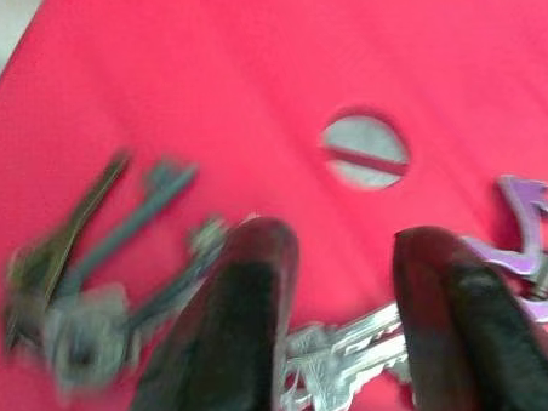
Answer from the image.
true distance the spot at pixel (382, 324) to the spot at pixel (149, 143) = 97 mm.
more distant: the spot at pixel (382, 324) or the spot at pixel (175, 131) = The spot at pixel (175, 131).
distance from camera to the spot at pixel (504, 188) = 162 mm.
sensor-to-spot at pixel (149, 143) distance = 168 mm.
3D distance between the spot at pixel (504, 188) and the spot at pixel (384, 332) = 67 mm.
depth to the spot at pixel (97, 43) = 181 mm.
